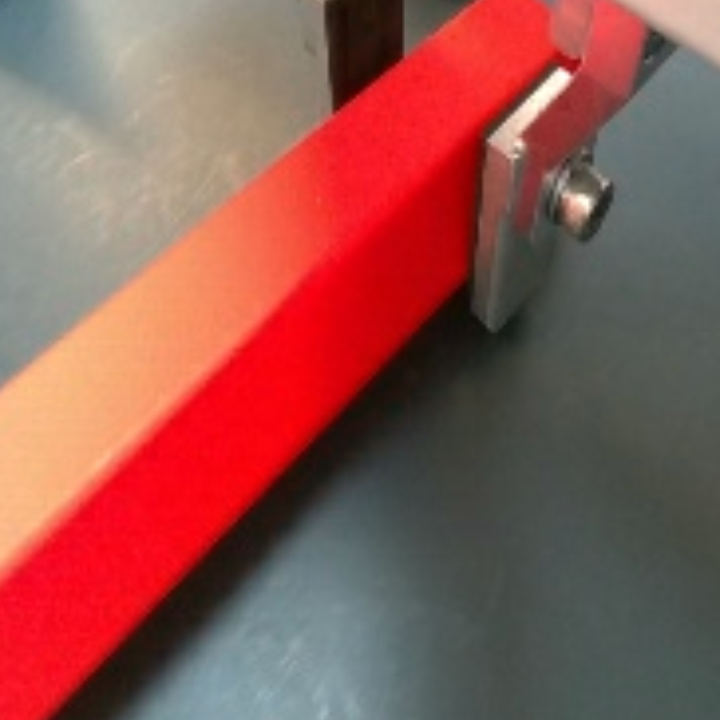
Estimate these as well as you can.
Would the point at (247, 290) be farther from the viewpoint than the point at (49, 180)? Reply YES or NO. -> NO
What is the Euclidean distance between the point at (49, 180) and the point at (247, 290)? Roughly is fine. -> Around 0.09m, point to point.
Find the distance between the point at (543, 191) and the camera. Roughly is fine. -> The point at (543, 191) sits about 0.12m away.
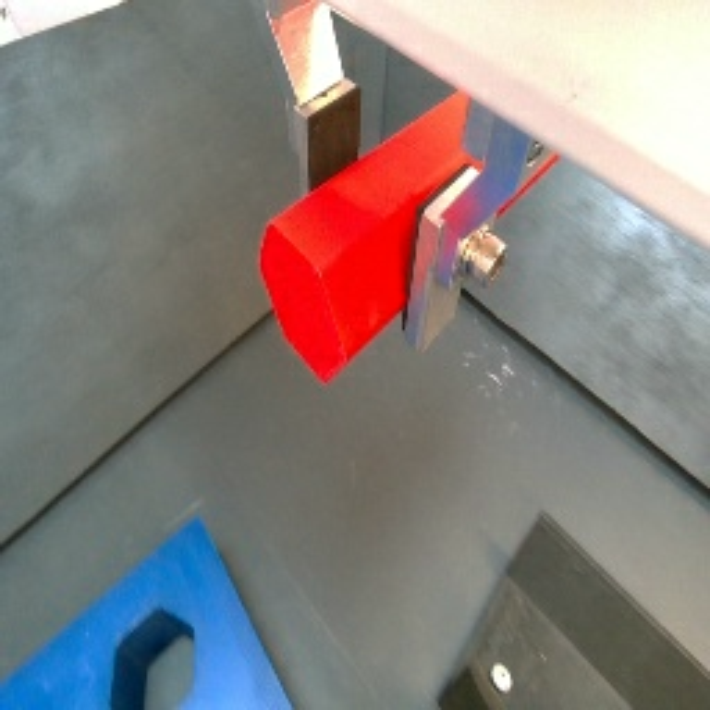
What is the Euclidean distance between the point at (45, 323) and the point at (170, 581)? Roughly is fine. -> Around 0.17m, point to point.
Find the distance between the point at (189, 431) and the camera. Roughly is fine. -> The point at (189, 431) sits about 0.34m away.
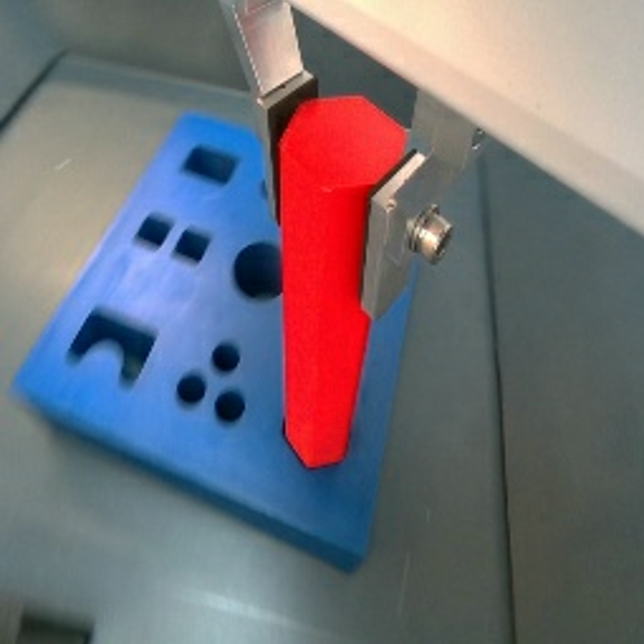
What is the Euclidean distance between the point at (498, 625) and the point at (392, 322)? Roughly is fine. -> Around 0.16m, point to point.
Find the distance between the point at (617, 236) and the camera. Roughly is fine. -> The point at (617, 236) sits about 0.29m away.
